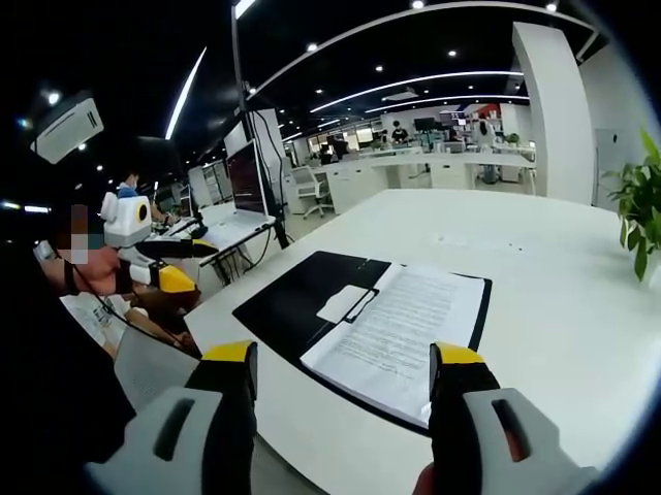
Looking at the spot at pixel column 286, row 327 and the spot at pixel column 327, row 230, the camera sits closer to the spot at pixel column 286, row 327.
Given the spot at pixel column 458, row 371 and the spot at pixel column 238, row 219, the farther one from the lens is the spot at pixel column 238, row 219.
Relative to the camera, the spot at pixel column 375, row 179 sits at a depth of 106.9 inches.
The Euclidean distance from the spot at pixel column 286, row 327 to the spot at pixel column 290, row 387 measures 5.3 inches.
